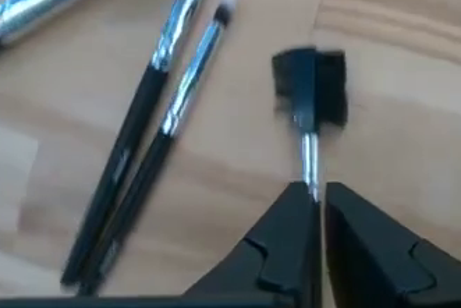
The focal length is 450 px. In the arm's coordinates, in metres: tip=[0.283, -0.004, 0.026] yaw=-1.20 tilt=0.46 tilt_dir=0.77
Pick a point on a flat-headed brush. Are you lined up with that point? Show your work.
Flat-headed brush: pixel (311, 109)
Spot straight below the gripper: (336, 186)
Gap right in the image ≈ -0.008 m
Gap up in the image ≈ 0.026 m
Image right, in the arm's axes = (cos(yaw), sin(yaw)) = (cos(-1.20), sin(-1.20)) = (0.362, -0.932)
Image up, in the arm's axes = (-sin(yaw), cos(yaw)) = (0.932, 0.362)
Move = gap right × image right + gap up × image up = -0.008 × (0.362, -0.932) + 0.026 × (0.932, 0.362) = (0.021, 0.017) m
New position = tip + move = (0.283, -0.004) + (0.021, 0.017) = (0.304, 0.013) m
Distance to move = √(0.021² + 0.017²) = 0.027 m
Lined up (within 0.02 m)? 0.027 ≥ 0.02, so no
